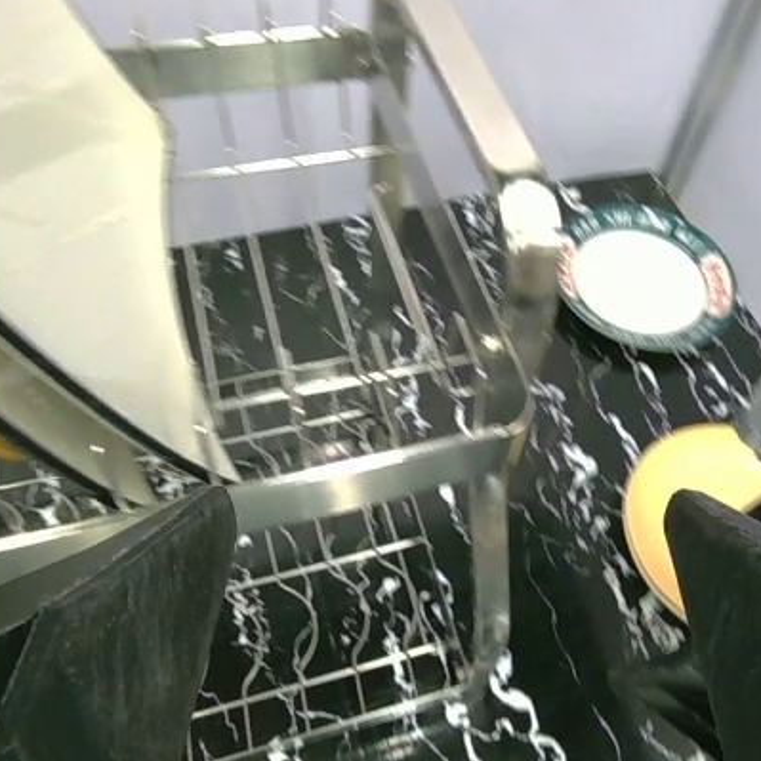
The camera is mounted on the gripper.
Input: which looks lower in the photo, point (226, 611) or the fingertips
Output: point (226, 611)
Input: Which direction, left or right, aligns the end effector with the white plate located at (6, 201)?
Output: left
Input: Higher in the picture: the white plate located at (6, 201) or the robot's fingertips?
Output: the white plate located at (6, 201)
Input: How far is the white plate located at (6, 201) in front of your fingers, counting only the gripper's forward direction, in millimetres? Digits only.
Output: 97
